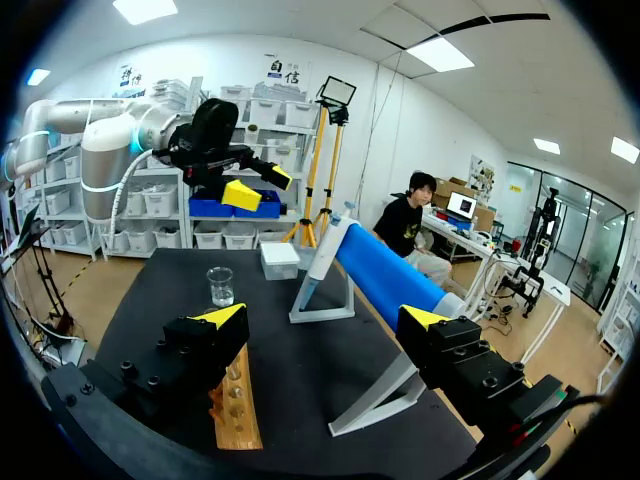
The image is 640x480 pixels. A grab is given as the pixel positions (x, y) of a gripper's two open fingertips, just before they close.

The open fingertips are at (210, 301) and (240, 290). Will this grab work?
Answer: No

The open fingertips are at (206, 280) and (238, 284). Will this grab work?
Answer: Yes

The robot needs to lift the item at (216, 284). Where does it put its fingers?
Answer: [[204, 285], [237, 282]]

